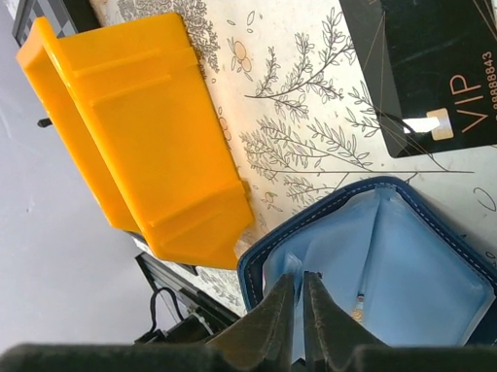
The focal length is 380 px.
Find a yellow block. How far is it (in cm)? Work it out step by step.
Position in the image: (121, 88)
Edges: (95, 30), (187, 263)
Size in the image = sqrt((187 - 95)^2 + (263 - 30)^2) = 251 px
True size: about 14.2 cm
Distance = focal length * true size / size in the image = 380 * 14.2 / 251 = 21.5 cm
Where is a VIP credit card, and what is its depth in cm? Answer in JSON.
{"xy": [428, 48], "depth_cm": 12.8}
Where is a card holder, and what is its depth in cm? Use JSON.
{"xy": [395, 268], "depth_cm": 17.6}
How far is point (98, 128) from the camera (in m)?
0.20
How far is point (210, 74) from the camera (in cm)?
23.8
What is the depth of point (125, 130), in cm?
21.3
